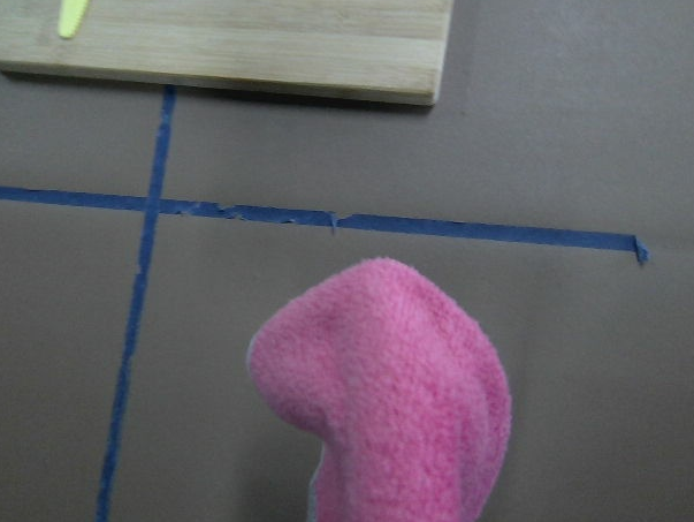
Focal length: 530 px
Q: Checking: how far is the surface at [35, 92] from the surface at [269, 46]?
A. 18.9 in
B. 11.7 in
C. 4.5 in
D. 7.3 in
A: D.
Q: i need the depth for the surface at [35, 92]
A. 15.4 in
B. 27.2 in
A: A.
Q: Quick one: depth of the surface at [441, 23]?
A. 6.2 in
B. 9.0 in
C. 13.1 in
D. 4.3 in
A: C.
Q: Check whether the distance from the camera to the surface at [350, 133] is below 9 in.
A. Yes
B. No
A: B.
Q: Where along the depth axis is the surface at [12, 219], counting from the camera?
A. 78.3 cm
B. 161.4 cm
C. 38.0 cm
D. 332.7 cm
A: C.
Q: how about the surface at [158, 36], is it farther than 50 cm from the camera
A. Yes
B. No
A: B.
